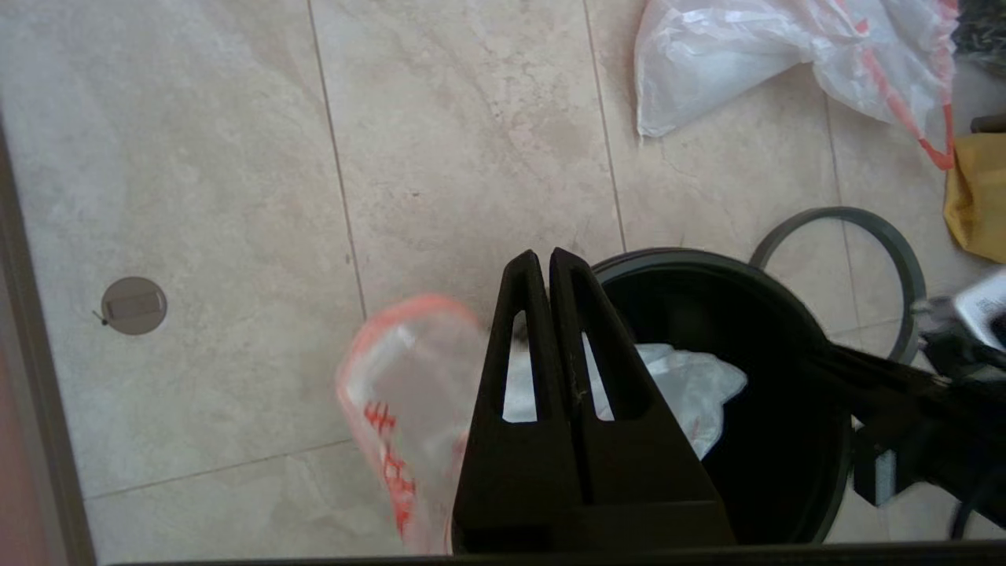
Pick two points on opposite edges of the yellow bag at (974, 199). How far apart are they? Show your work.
Physical size: about 15.8 cm
Opposite edges: (974, 134), (974, 253)
Size in pixels = 253 - 134 = 119 px
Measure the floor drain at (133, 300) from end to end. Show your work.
Physical size: about 6.0 cm
Opposite edges: (132, 335), (135, 277)
Size in pixels = sqrt((135 - 132)^2 + (335 - 277)^2) = 58 px
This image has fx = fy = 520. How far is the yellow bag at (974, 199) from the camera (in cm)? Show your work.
Distance = focal length * physical size / size in pixels = 520 * 15.8 / 119 = 69.0 cm
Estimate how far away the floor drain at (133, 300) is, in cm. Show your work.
Distance = focal length * physical size / size in pixels = 520 * 6.0 / 58 = 53.8 cm
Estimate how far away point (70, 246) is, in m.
0.52
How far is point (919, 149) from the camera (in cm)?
69.9
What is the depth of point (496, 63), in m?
0.57
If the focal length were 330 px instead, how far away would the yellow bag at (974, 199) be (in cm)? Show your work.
Distance = focal length * physical size / size in pixels = 330 * 15.8 / 119 = 43.8 cm
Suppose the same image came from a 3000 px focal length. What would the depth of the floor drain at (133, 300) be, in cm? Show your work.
Distance = focal length * physical size / size in pixels = 3000 * 6.0 / 58 = 310.3 cm
